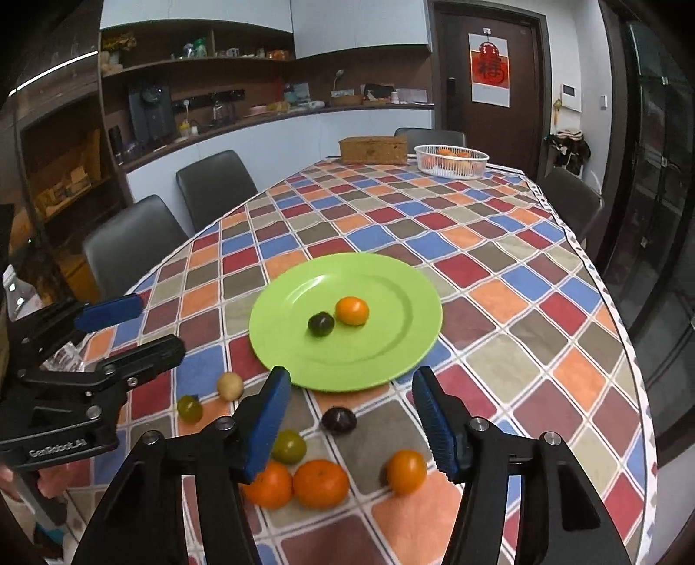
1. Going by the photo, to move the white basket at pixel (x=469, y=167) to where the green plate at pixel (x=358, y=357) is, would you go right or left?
left
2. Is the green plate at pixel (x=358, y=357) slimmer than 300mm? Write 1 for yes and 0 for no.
1
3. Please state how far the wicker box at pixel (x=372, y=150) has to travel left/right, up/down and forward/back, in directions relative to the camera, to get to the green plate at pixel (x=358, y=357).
left by 72mm, down by 616mm, back by 624mm
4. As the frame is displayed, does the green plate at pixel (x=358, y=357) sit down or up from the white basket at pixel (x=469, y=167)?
down
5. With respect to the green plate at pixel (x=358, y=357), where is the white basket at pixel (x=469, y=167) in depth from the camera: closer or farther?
farther
